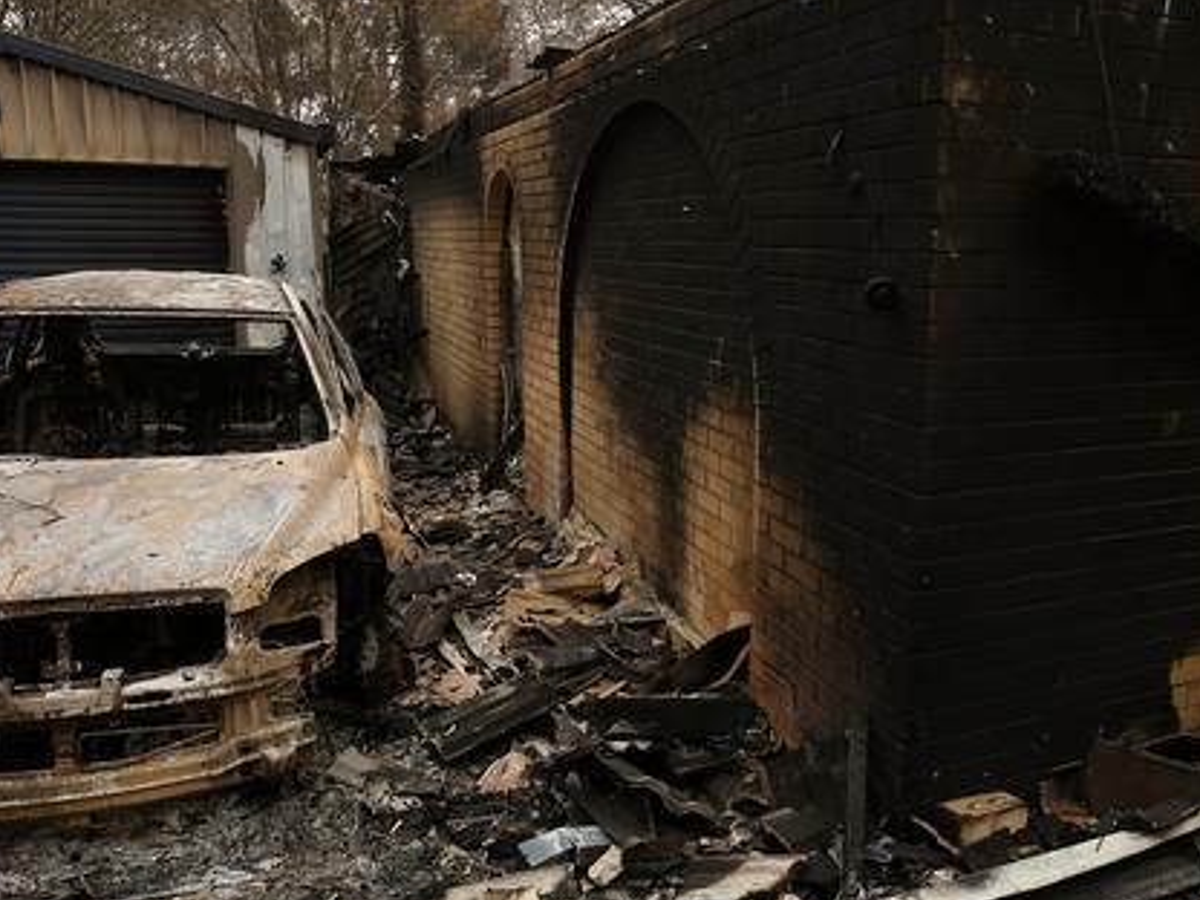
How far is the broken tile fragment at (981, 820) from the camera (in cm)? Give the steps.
Edges: (936, 829), (1028, 806)
Real span: about 29.4 cm
Span in the image = sqrt((1028 - 936)^2 + (829 - 806)^2) = 95 px
Focal length: about 960 px
Depth = focal length * real span / span in the image = 960 * 29.4 / 95 = 297.1 cm
